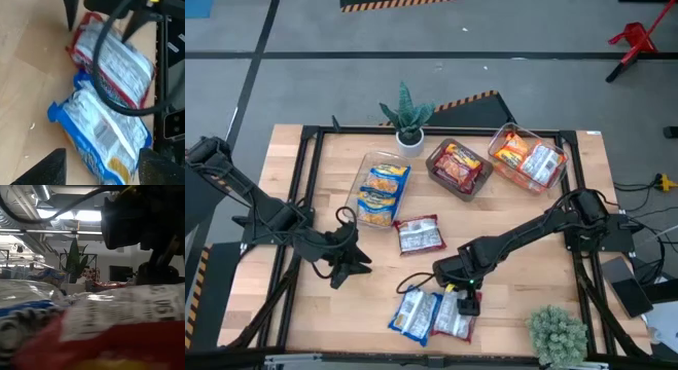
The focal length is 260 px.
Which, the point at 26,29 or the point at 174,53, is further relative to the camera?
the point at 174,53

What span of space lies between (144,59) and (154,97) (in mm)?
90

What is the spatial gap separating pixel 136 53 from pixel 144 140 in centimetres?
12.8

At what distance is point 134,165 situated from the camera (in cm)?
31.4

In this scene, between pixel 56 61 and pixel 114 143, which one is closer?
pixel 114 143

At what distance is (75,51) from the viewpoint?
0.342 meters

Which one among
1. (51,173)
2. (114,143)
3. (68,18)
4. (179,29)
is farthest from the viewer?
(179,29)

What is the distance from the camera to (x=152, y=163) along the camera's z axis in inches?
3.49

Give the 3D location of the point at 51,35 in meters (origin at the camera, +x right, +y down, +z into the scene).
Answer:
(-0.057, -0.078, 0.363)

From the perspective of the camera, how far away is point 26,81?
306 mm

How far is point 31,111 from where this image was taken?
292 millimetres

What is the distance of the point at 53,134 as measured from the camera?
0.297m

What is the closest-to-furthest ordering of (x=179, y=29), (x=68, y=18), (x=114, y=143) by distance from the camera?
(x=114, y=143), (x=68, y=18), (x=179, y=29)

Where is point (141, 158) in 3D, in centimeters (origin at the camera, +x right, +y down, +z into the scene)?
(1.9, 2.6, 10.1)

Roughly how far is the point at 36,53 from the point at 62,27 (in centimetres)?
7.2

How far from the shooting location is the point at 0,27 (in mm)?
315

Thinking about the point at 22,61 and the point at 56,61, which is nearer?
the point at 22,61

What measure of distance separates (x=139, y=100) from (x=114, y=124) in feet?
0.251

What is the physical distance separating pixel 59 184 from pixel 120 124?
9.48 inches

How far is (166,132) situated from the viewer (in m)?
0.395

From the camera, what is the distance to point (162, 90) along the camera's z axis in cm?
47.0

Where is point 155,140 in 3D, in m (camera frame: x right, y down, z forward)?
(0.097, 0.076, 0.411)

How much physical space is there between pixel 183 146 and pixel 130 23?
18.5cm
